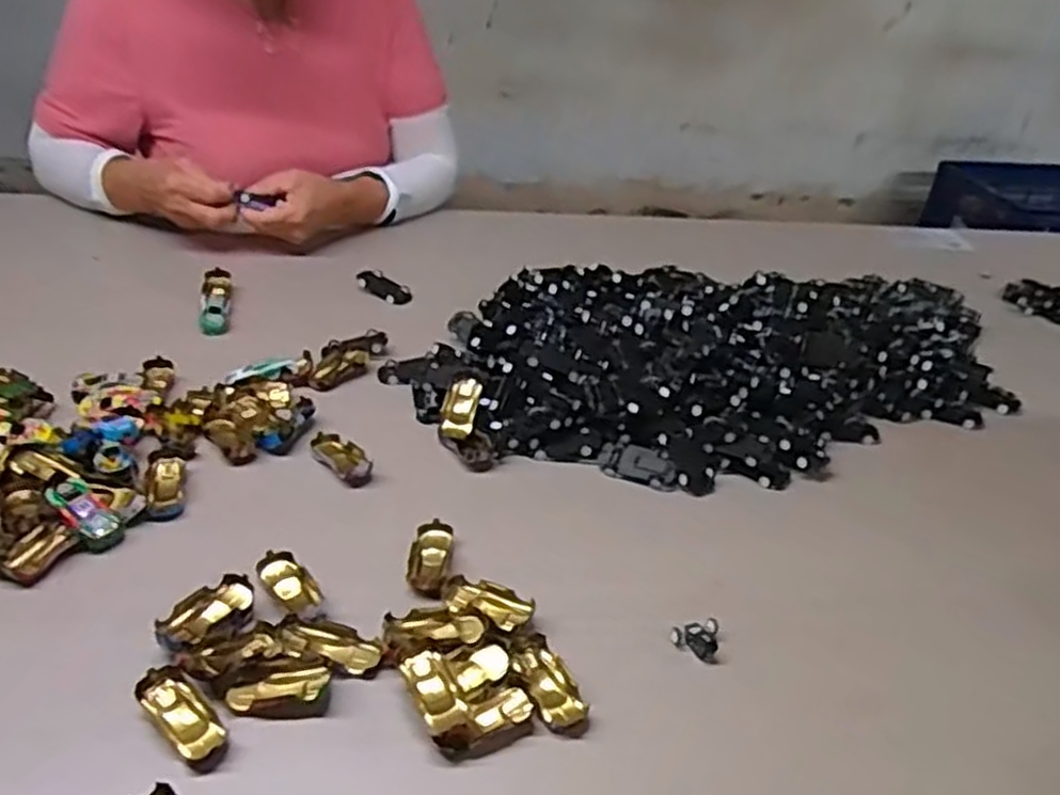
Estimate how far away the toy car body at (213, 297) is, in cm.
88.1
